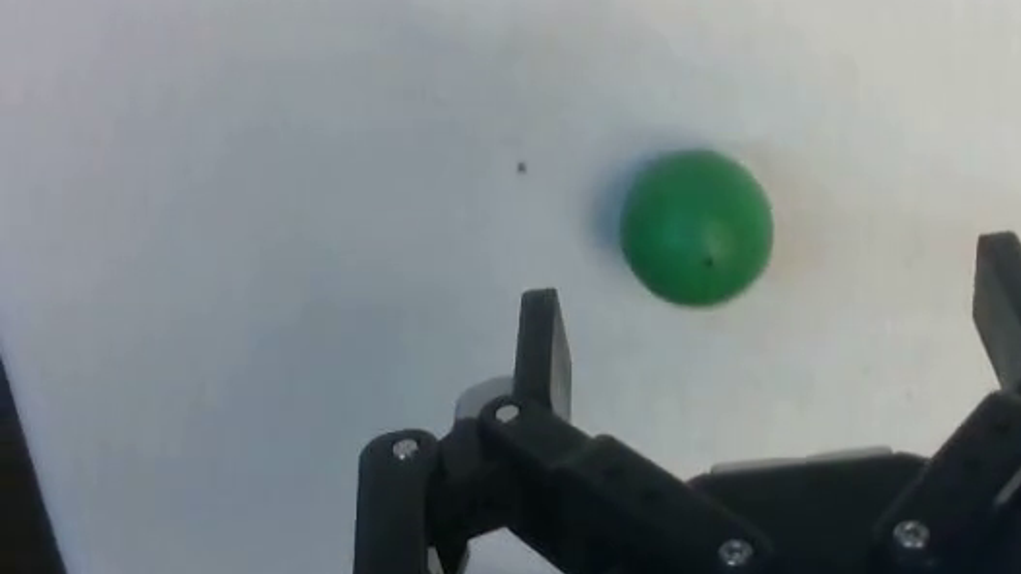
Measured across, the ball comes to 0.043 metres.
